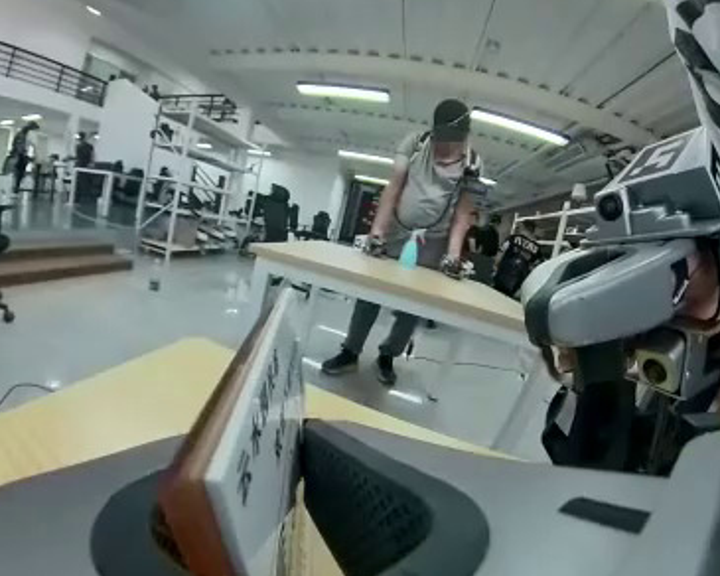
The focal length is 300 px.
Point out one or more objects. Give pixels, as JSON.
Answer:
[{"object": "stand", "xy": [251, 446]}]

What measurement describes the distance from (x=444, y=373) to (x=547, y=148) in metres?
4.079

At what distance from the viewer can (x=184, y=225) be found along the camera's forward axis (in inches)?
124.66

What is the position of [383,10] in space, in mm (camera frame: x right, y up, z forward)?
(353, 2406, 2122)

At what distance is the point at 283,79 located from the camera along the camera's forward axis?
356.5 cm

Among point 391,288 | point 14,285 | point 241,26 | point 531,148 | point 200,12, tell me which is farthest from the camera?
point 531,148

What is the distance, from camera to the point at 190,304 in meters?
2.070

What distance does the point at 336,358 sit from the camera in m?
1.885

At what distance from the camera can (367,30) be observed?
8.002 feet

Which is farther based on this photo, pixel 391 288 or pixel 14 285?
pixel 14 285

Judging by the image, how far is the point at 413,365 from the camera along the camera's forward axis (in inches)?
89.87

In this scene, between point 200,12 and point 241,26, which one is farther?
point 241,26

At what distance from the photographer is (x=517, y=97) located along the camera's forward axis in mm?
2928

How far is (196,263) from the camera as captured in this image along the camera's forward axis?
10.680 feet

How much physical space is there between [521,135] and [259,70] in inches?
147.67

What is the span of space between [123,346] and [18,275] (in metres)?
1.127

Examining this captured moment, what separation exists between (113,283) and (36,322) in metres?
0.929

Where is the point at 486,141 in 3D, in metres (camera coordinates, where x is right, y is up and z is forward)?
(2.110, 2.307, 4.586)
